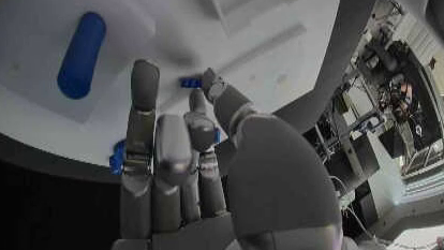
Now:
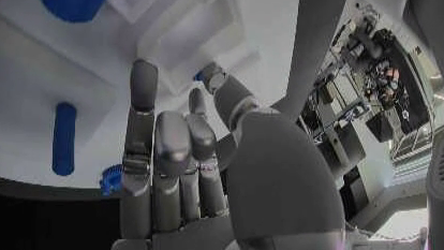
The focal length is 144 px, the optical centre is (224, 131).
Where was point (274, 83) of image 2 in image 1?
[309, 67]
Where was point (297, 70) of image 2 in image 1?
[329, 59]
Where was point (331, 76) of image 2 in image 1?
[348, 85]
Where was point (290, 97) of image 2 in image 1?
[317, 91]
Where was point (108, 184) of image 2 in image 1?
[119, 160]
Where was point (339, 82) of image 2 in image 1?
[354, 92]
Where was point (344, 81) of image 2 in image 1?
[359, 91]
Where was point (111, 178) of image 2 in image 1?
[124, 154]
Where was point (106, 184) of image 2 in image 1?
[117, 160]
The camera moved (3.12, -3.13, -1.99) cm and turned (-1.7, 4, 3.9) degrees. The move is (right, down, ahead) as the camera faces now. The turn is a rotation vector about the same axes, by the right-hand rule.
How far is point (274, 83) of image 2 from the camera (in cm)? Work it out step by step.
Match in image 1: (309, 67)
Lens distortion: too large to triangulate
Depth by eye ≈ 21.4 cm
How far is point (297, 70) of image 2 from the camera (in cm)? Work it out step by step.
Match in image 1: (329, 59)
Lens distortion: too large to triangulate
Depth by eye ≈ 22.6 cm
